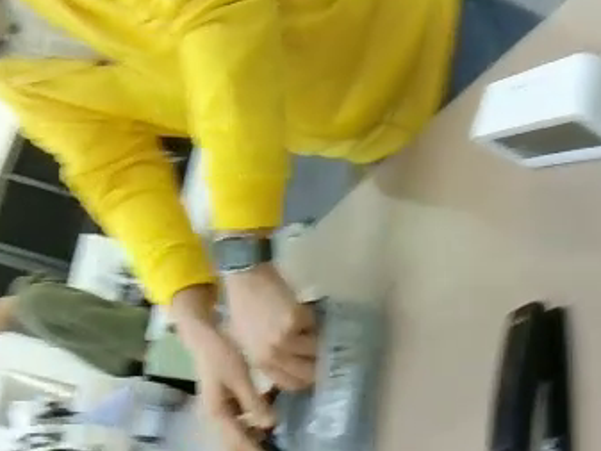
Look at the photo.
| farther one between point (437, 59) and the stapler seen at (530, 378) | point (437, 59) |
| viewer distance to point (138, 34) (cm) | 71.1 |
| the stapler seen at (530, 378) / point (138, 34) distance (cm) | 56.2 |
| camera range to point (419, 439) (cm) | 56.4 |
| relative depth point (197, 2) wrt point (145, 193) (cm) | -22.4 |
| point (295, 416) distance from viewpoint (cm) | 65.4 |
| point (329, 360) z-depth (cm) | 67.8 |
